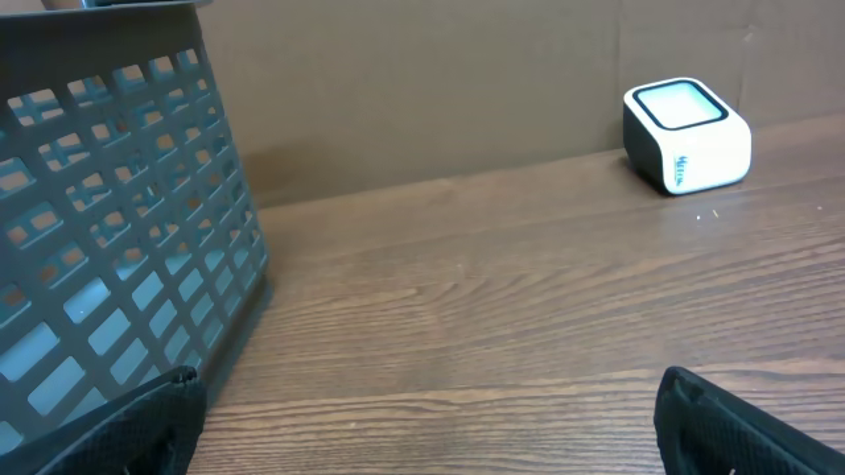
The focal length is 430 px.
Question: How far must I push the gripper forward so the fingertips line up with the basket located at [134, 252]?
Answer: 0.169 m.

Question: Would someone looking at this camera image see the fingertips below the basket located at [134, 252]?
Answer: Yes.

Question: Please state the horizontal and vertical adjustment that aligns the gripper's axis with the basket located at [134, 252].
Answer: Left by 0.186 m, then down by 0.055 m.

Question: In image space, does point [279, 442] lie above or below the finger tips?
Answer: Below.

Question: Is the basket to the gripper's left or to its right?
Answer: Left.

